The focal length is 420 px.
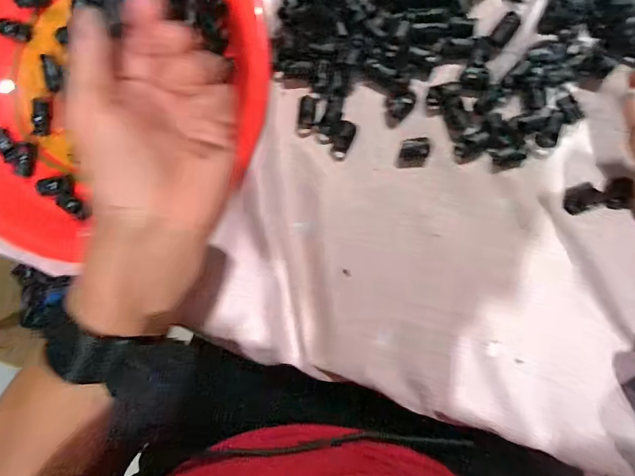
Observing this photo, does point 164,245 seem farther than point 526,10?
No

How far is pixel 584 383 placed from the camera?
27.3 cm

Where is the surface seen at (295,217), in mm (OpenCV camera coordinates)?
(-16, -15, 294)

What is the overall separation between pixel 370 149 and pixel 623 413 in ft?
0.78

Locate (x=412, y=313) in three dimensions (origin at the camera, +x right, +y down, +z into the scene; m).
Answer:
(0.067, 0.053, 0.292)

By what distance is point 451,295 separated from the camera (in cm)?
28.6

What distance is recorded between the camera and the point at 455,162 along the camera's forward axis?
0.28 m

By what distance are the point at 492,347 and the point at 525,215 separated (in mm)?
91

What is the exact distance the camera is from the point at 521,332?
278 mm

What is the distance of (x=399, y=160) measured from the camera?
0.29 metres

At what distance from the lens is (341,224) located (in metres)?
0.30

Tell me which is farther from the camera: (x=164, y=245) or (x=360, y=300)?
(x=360, y=300)

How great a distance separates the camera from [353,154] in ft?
0.96

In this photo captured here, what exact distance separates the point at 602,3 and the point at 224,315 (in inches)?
12.71

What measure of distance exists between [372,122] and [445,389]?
7.49 inches

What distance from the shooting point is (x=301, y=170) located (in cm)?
29.5

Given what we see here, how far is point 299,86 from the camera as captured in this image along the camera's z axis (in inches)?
11.79

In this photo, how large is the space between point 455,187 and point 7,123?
348 millimetres

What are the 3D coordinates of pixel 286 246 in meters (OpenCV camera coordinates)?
(-0.022, 0.006, 0.293)

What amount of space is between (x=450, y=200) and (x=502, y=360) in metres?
0.11
